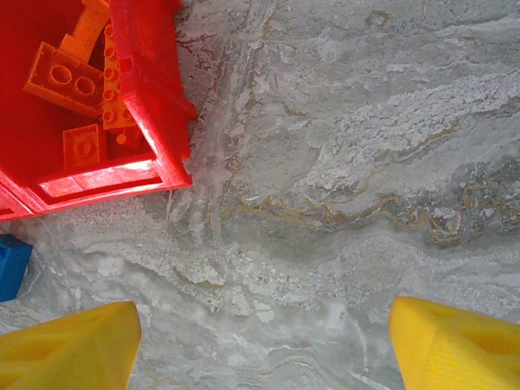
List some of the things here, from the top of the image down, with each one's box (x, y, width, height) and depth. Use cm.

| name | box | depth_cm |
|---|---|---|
| red plastic bin | [0, 0, 196, 218] | 21.5 |
| orange toy brick | [59, 0, 51, 63] | 22.9 |
| orange toy brick | [102, 24, 34, 106] | 22.3 |
| orange toy brick | [24, 42, 79, 76] | 21.9 |
| orange toy brick | [63, 124, 44, 45] | 23.8 |
| orange toy brick | [116, 125, 27, 24] | 22.8 |
| red plastic bin | [0, 185, 34, 36] | 22.1 |
| blue toy brick | [0, 234, 32, 68] | 25.2 |

